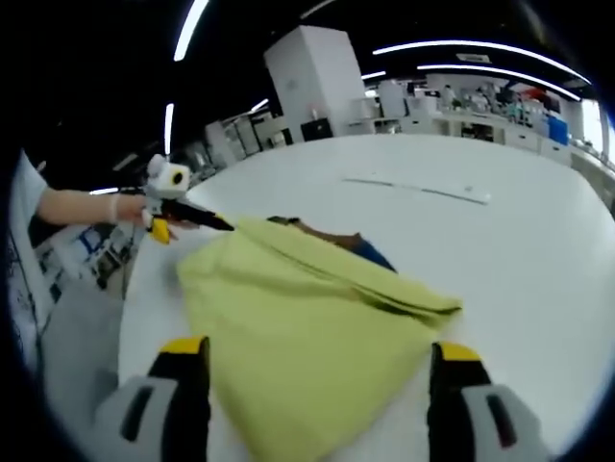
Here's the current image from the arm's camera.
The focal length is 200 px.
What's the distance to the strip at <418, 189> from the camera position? Roughly 30.6 cm.
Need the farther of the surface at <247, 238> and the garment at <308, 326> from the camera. The surface at <247, 238> lies farther out.
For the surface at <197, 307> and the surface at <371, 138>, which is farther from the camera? The surface at <371, 138> is the farther one.
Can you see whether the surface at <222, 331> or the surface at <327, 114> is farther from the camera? the surface at <327, 114>
